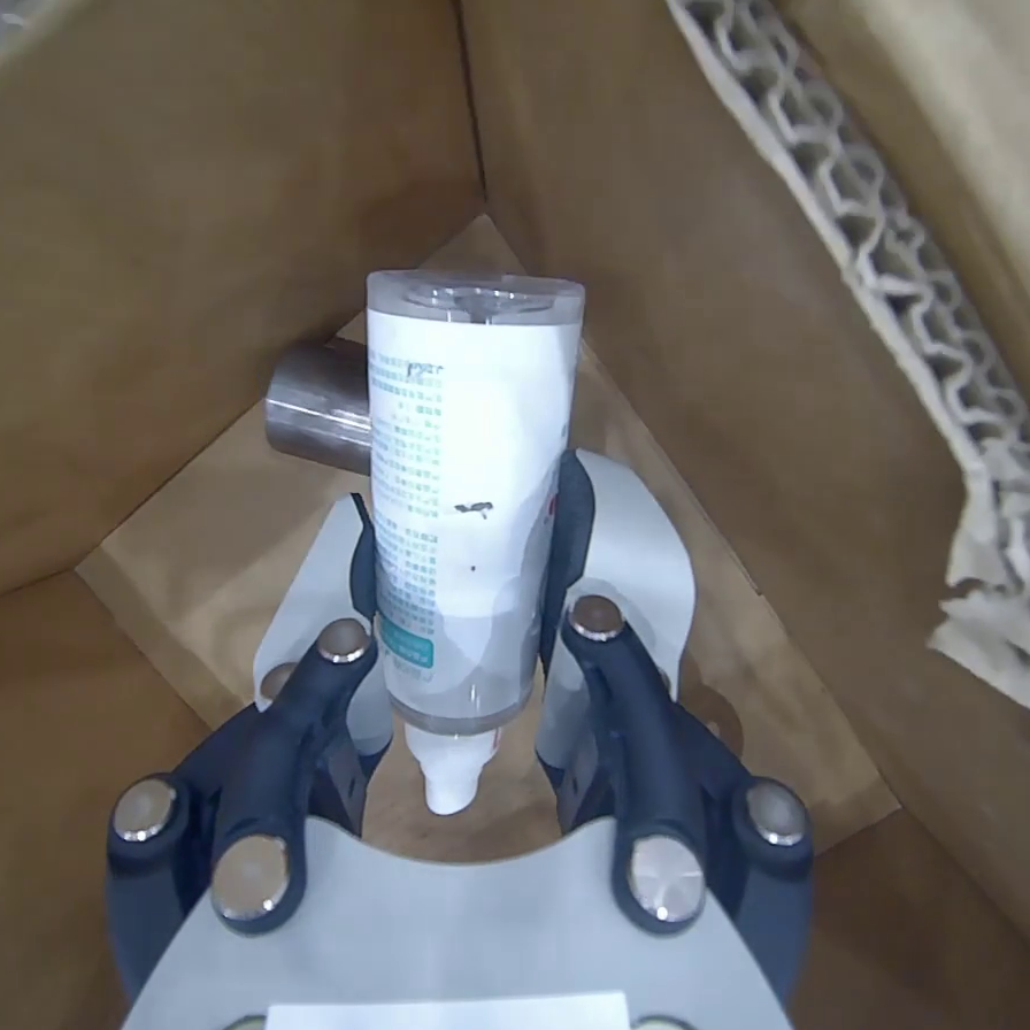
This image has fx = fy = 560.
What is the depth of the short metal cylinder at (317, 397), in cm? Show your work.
Physical size ≈ 4.2 cm
Opposite edges: (317, 339), (317, 462)
Size in pixels = 462 - 339 = 123 px
Distance = focal length × physical size / size in pixels = 560 × 4.2 / 123 = 19.1 cm
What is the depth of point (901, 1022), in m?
0.162
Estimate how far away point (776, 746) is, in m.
0.220
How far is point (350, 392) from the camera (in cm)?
17.7
